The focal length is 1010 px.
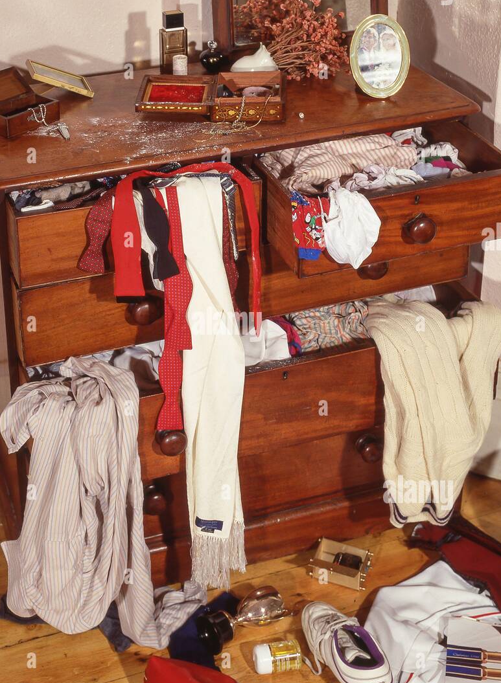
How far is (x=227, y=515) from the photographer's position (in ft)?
7.04

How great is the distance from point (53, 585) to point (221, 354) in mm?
588

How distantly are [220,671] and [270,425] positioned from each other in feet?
1.75

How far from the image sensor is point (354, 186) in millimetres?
2071

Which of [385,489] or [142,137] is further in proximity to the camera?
[385,489]

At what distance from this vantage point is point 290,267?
2.00m

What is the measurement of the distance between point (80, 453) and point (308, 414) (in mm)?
524

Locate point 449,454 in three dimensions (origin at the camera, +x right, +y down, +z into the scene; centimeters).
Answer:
(44, 25, 223)

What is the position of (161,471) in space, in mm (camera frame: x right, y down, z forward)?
(-192, 279, 2147)

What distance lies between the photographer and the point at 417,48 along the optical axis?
2656 mm

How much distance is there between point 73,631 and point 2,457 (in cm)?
61

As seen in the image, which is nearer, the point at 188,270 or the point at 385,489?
the point at 188,270

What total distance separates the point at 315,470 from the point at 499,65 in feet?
3.45

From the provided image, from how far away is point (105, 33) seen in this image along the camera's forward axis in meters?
2.44

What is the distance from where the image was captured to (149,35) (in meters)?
2.47

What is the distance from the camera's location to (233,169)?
6.44 ft

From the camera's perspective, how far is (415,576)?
7.79ft

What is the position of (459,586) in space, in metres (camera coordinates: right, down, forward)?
(0.48, 0.57, 2.33)

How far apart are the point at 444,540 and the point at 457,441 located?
337 millimetres

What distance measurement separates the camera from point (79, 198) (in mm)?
1994
